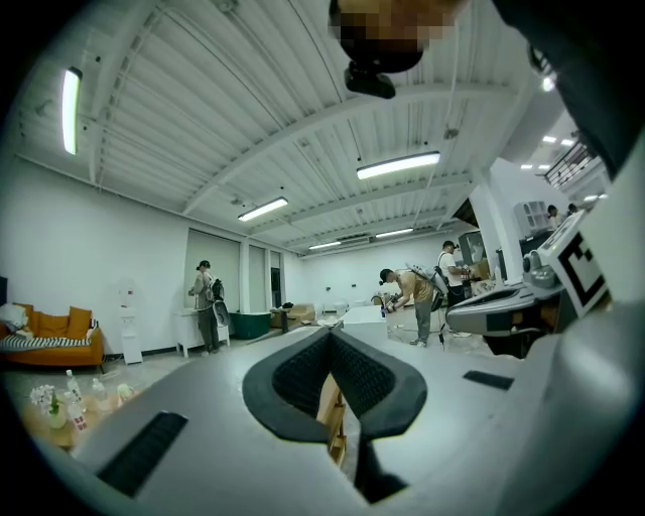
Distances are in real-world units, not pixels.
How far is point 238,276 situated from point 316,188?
3.02m

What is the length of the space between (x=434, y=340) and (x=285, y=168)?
365.0 centimetres

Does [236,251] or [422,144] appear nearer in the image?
[422,144]

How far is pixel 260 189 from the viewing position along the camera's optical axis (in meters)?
2.46

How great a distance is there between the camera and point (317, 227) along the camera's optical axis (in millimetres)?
4371

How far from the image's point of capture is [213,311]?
2.19 meters

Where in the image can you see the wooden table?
[331,408]

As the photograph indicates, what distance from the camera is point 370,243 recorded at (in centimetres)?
476.8

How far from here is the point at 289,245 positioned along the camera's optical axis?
5.11 meters

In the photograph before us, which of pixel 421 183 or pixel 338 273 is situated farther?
pixel 338 273

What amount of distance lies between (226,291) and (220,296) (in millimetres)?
1211

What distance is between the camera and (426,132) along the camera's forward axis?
143.1 centimetres

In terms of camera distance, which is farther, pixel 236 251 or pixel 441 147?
pixel 236 251

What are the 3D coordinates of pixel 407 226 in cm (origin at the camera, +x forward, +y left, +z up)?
(429.3, -244.7, 88.7)

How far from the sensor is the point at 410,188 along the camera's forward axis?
2540mm

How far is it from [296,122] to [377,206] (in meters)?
2.54

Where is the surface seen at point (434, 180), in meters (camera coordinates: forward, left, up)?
(2.350, -2.018, 1.398)

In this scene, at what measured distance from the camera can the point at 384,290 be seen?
4.73 metres
